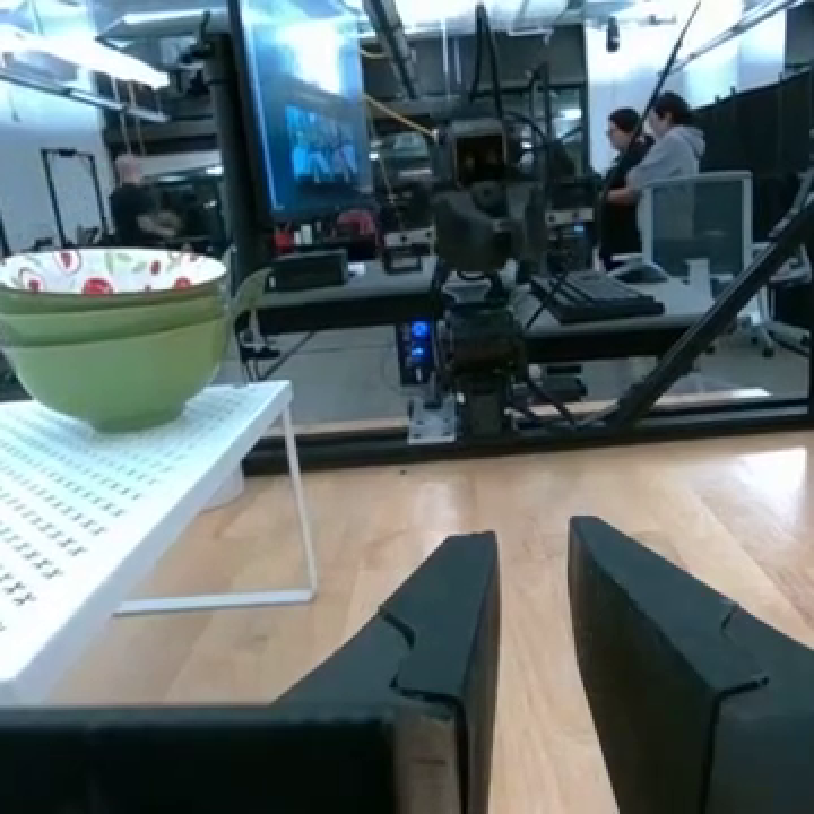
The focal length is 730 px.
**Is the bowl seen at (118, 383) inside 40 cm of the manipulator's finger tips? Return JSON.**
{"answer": true}

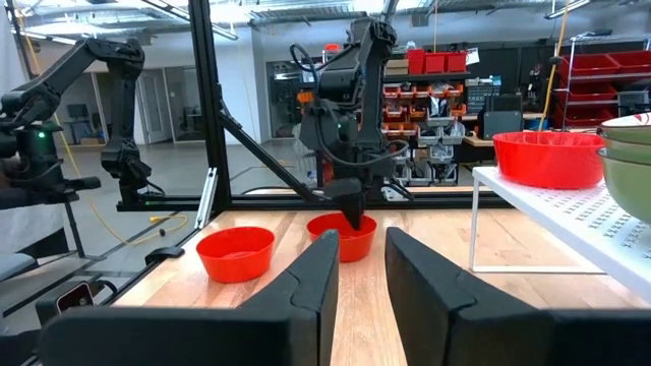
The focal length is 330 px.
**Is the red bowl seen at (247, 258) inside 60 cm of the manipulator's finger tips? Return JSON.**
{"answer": true}

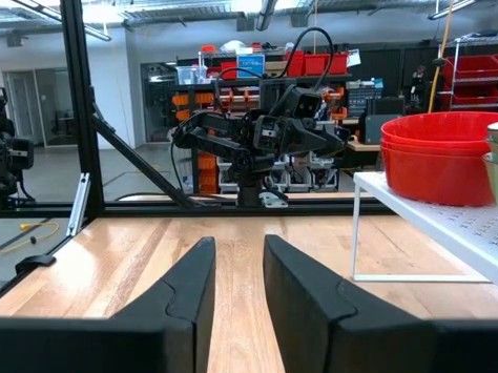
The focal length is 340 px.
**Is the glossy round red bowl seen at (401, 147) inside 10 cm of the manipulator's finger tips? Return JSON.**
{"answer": false}

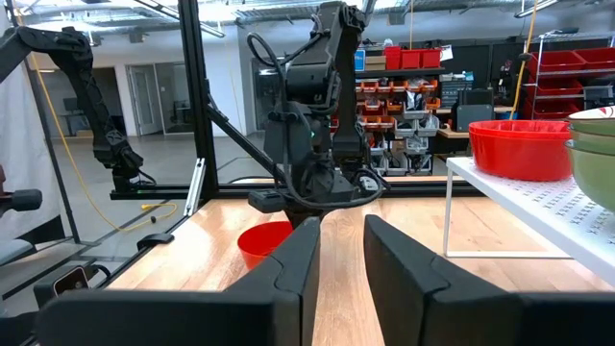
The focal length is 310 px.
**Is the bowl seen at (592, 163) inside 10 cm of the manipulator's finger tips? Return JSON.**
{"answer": false}

